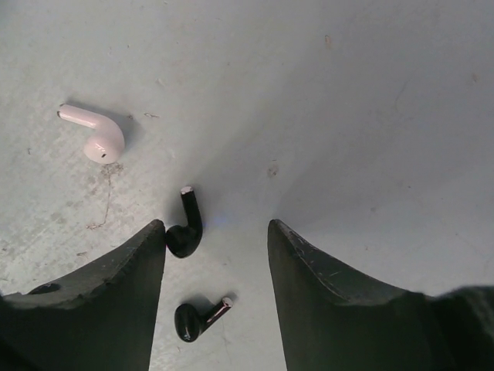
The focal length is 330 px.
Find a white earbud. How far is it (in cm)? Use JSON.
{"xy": [108, 138], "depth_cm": 13.2}
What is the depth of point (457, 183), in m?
0.136
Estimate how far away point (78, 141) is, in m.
0.145
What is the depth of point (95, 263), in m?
0.096
